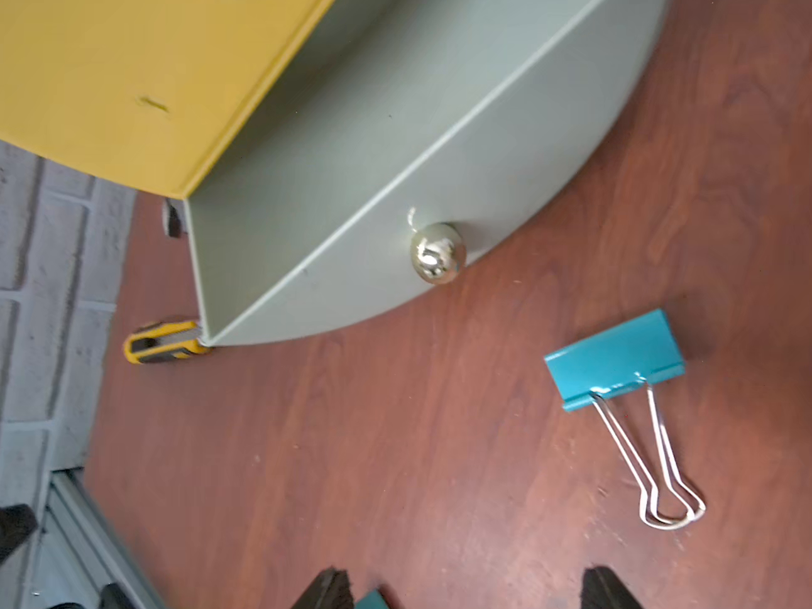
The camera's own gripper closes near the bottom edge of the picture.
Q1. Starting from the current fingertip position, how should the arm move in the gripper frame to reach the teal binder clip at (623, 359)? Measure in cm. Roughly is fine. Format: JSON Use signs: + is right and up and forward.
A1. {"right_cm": 6, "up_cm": 1, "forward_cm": 9}

